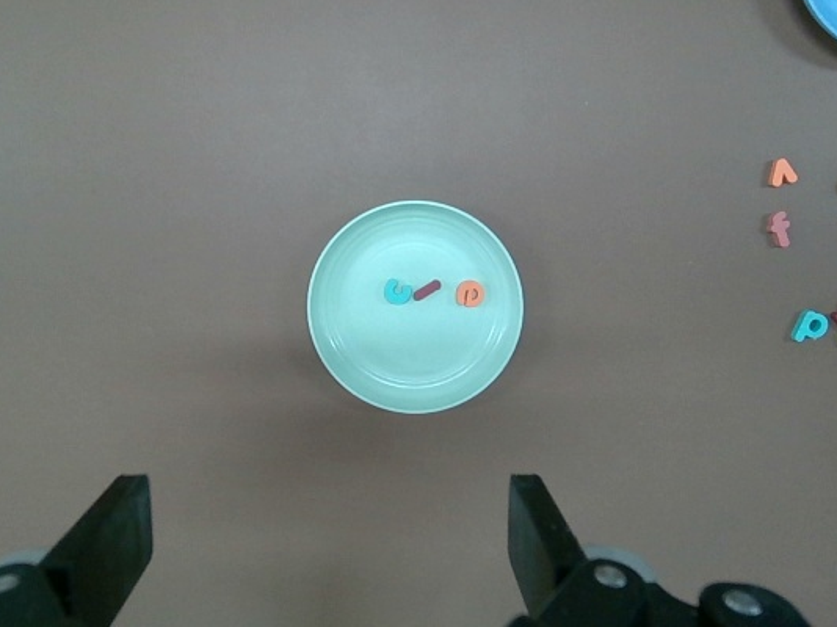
Looking at the picture, what's the actual width of the plate at x=408, y=351?

Roughly 0.196 m

